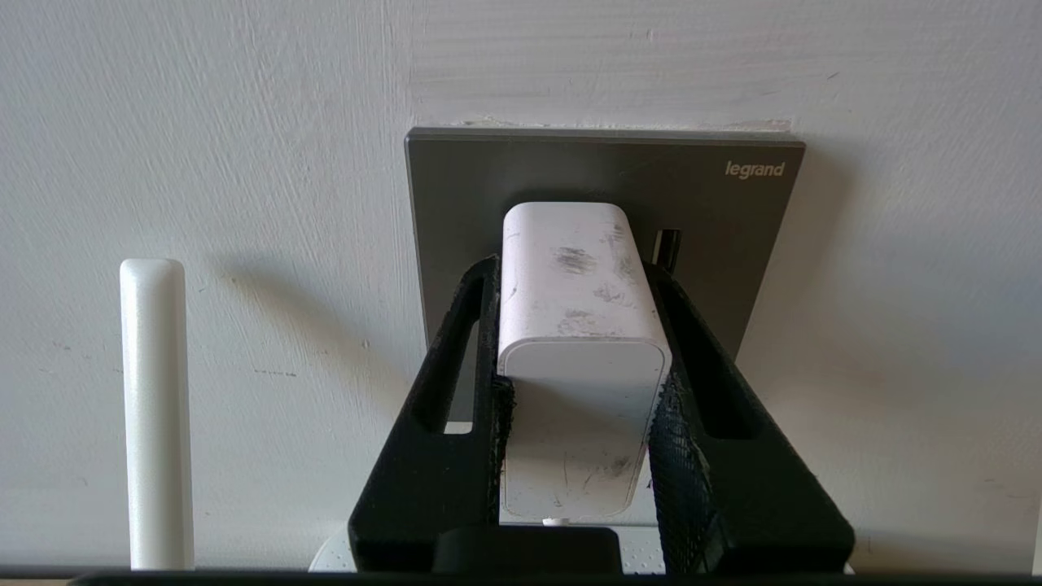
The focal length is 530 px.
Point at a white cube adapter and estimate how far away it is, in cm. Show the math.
Position in the image: (584, 347)
Endpoints: (498, 359), (670, 362)
Size in the image = sqrt((670 - 498)^2 + (362 - 359)^2) = 172 px
True size ≈ 2.9 cm
Depth = focal length * true size / size in the image = 530 * 2.9 / 172 = 8.9 cm
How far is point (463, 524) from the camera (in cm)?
6.6
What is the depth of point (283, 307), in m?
0.147
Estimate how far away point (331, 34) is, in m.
0.109
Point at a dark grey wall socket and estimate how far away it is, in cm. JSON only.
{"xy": [696, 184], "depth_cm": 11.8}
